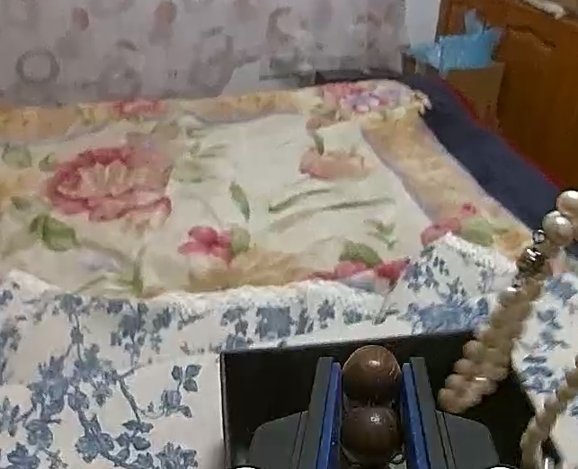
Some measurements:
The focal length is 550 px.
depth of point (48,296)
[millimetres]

Point (48,296) lies at roughly 639 mm from the camera.

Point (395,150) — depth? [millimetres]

The estimated depth of point (395,150) from the camera is 1146 mm.

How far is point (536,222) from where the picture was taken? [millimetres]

Point (536,222) has a depth from the camera of 929 mm.

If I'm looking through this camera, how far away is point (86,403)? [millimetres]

Measured from the camera, point (86,403) is 273 mm away.

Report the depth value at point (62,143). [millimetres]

Relative to the camera, point (62,143) sits at a depth of 1140 mm.

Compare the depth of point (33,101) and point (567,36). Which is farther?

Of point (33,101) and point (567,36), the one sitting further away is point (33,101).

